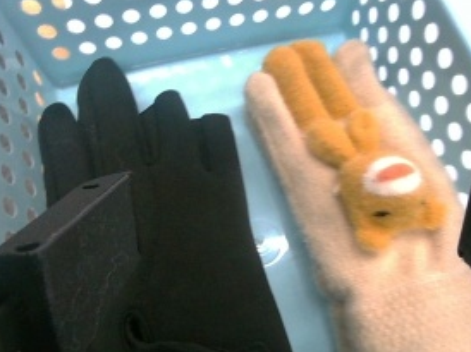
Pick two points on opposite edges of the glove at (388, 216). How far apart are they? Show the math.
True span ≈ 7.2 cm
Edge pixels: (307, 246), (454, 192)
Apparent span = √((454 − 307)² + (246 − 192)²) = 157 px
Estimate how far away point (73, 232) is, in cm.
7.1
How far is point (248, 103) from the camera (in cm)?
21.1
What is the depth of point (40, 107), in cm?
20.3
